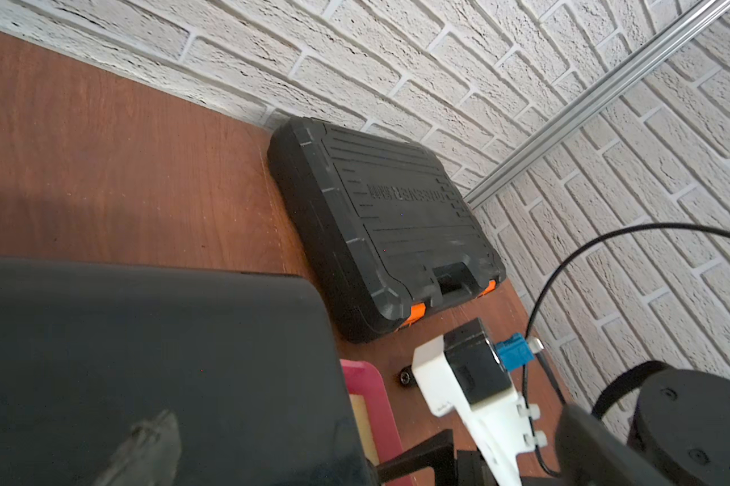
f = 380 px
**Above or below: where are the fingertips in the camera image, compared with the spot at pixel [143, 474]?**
The fingertips appear above the spot at pixel [143, 474] in the camera image.

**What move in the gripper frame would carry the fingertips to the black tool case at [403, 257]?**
Shift 0.040 meters right, 0.173 meters down and 0.319 meters forward.

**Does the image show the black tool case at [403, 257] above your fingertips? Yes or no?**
Yes.

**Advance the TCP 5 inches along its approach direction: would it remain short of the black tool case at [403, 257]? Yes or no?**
Yes.

